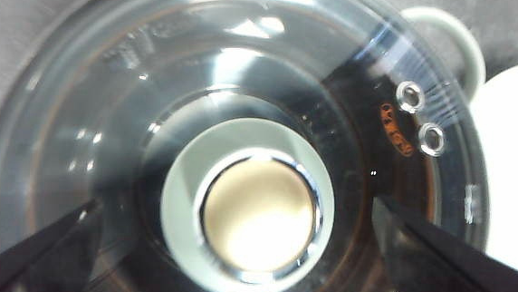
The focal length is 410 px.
**Question:** How wide must the gripper open to fit around the knob? Roughly is fine.
**Answer:** Approximately 4 centimeters.

**Question:** How far back from the lens is the knob? Roughly is fine.
**Answer:** Approximately 14 centimeters.

